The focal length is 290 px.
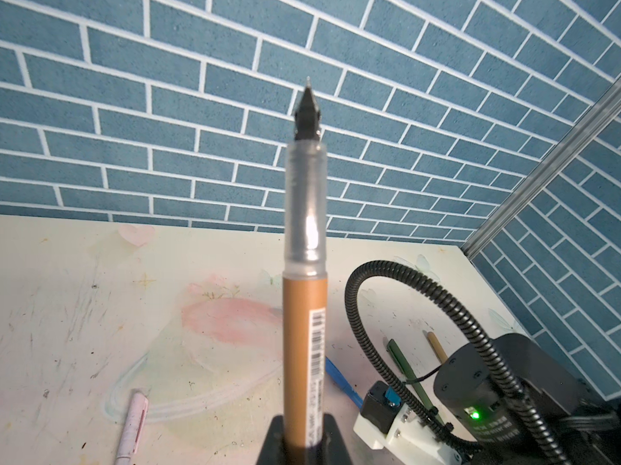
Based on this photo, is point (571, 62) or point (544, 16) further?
point (571, 62)

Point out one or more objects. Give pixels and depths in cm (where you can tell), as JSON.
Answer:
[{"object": "blue pen", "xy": [341, 381]}, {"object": "gold pen", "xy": [303, 336], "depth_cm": 6.8}, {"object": "green pen", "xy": [400, 358], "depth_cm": 46.2}, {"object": "pink pen", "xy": [130, 434], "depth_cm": 26.9}]

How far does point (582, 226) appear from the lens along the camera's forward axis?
653 mm

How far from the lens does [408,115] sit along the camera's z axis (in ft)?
1.689

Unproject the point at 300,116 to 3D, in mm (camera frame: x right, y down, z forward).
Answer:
(-2, -24, 67)

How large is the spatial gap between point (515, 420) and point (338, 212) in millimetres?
486

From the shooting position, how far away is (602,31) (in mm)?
523

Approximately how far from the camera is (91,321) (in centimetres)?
34.2

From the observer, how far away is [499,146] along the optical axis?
63.1 cm

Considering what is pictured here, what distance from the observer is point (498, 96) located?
0.545 metres

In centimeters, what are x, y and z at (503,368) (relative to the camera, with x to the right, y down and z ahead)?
(10.2, 6.8, 14.9)

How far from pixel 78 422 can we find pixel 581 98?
941 mm

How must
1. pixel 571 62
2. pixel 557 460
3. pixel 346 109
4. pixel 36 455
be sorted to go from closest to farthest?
pixel 557 460 < pixel 36 455 < pixel 346 109 < pixel 571 62

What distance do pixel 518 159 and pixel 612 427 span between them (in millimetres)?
640

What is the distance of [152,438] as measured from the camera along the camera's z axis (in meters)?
0.281

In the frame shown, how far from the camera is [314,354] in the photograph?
6.9 cm

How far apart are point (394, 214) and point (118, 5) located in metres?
0.565

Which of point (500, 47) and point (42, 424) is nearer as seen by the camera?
point (42, 424)
